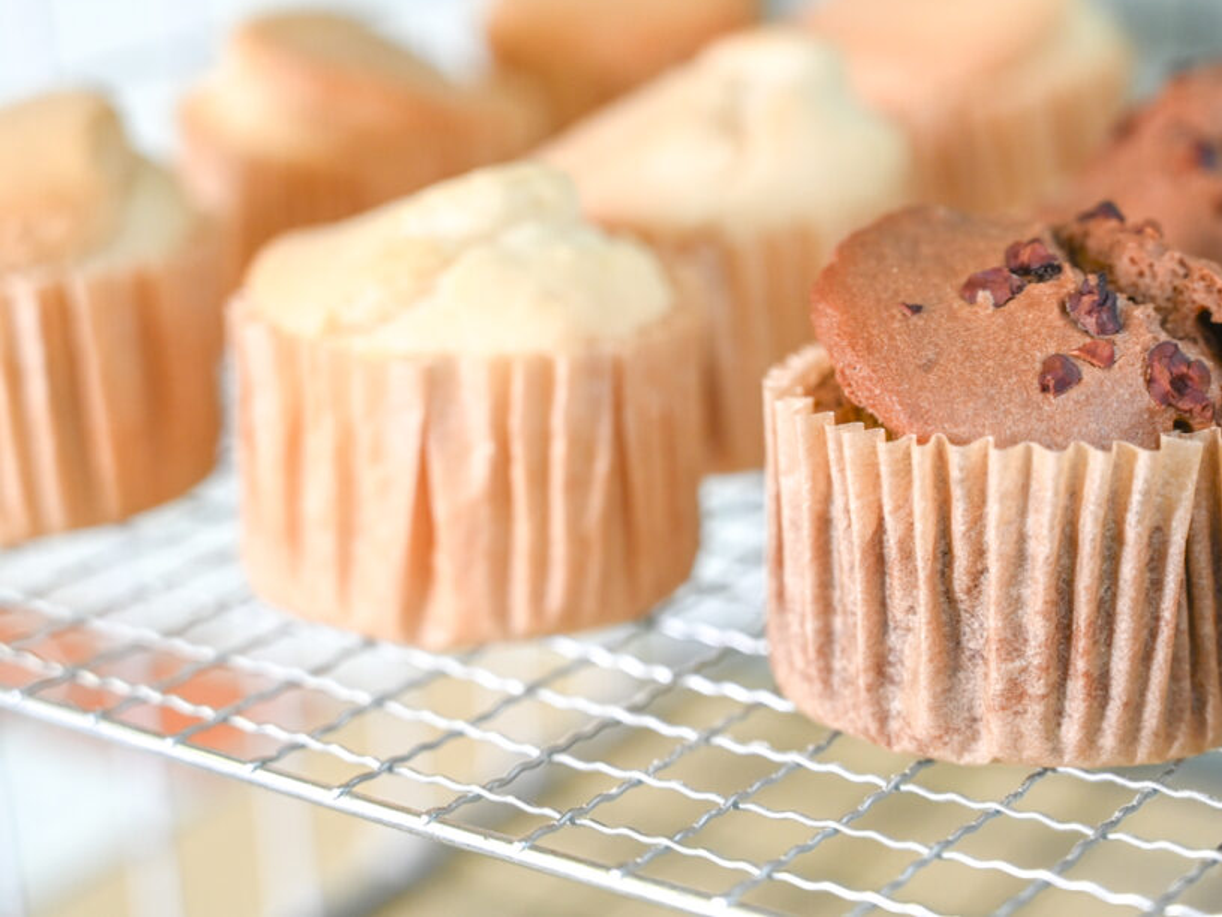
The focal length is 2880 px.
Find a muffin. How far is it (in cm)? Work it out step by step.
Pixel: (1032, 495)
Endpoints: (936, 210), (1120, 763)
Span in pixels = sqrt((1120 - 936)**2 + (763 - 210)**2) = 583 px
Physical span ~ 7.2 cm
Depth = focal length * physical span / span in pixels = 2880 * 7.2 / 583 = 35.6 cm
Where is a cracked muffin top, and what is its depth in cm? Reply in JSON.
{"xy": [1037, 331], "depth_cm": 35.5}
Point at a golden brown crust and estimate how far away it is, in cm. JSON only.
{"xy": [619, 12], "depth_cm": 53.8}
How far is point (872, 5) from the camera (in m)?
0.541
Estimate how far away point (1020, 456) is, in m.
0.343
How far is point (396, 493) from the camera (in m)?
0.397
